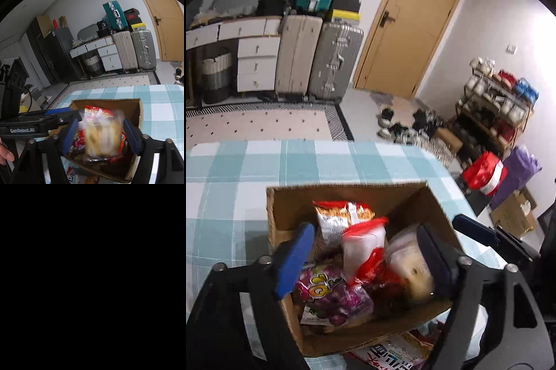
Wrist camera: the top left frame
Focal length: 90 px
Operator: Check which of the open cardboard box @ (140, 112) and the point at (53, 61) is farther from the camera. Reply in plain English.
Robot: The point at (53, 61) is the more distant one.
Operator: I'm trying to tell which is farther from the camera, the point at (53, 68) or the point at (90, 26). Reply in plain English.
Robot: It would be the point at (53, 68).
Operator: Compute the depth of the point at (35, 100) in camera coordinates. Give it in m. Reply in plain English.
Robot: About 1.47 meters from the camera.
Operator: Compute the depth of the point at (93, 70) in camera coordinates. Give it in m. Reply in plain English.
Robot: Estimated at 1.83 meters.
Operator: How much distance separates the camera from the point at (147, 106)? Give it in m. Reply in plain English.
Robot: Around 0.25 meters.
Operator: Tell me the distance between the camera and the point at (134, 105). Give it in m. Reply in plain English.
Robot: It's 0.17 meters away.
